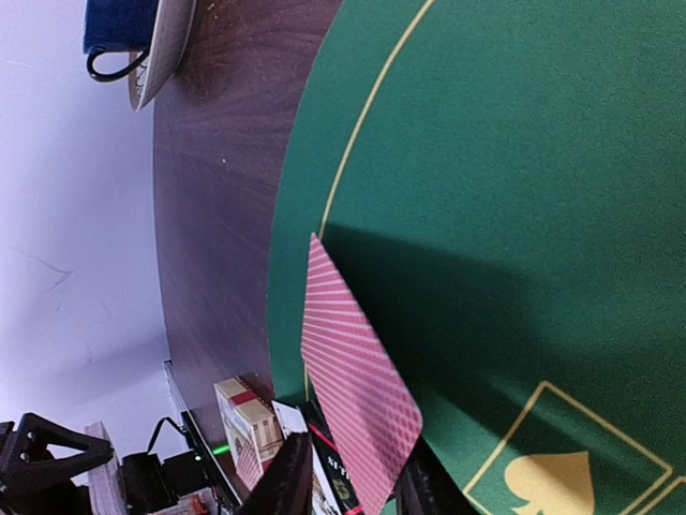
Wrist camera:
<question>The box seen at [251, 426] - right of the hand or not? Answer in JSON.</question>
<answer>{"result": false}</answer>
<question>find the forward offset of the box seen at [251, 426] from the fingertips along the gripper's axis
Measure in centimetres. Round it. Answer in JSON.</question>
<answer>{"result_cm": 8}</answer>
